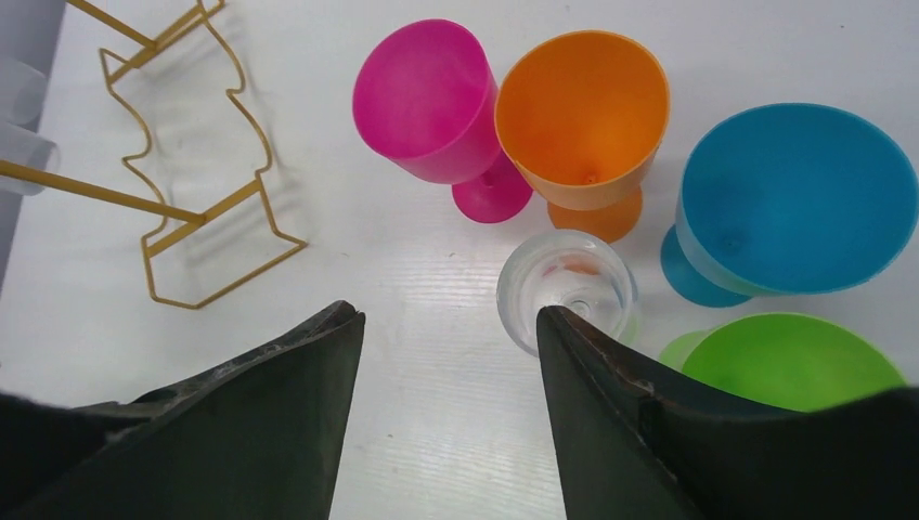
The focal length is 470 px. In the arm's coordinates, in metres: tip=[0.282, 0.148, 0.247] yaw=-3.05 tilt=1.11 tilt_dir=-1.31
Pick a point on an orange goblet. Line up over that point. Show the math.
Orange goblet: at (582, 113)
Spot straight below the gripper: (496, 326)
Offset right in the image ≈ 0.039 m
Offset up in the image ≈ 0.134 m
Image right, in the arm's axes = (cos(yaw), sin(yaw)) = (cos(-3.05), sin(-3.05)) = (-0.996, -0.091)
Image up, in the arm's axes = (-sin(yaw), cos(yaw)) = (0.091, -0.996)
Move = offset right × image right + offset up × image up = 0.039 × (-0.996, -0.091) + 0.134 × (0.091, -0.996) = (-0.027, -0.137) m
New position = tip + move = (0.282, 0.148) + (-0.027, -0.137) = (0.255, 0.011) m
Distance to move = √((-0.027)² + (-0.137)²) = 0.140 m
Lined up before the move (within 0.02 m)? 0.140 ≥ 0.02, so no
